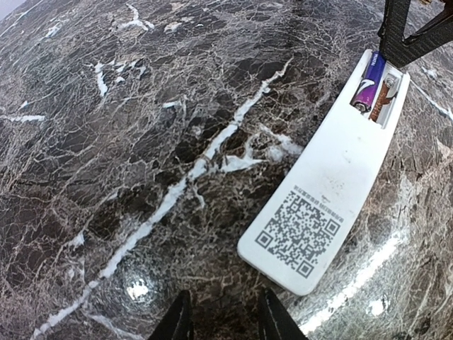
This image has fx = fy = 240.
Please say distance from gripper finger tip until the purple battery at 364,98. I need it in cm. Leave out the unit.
11.9
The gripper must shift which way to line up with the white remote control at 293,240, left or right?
right
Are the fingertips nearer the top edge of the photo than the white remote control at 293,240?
no
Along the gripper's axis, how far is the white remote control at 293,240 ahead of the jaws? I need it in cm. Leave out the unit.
0.7
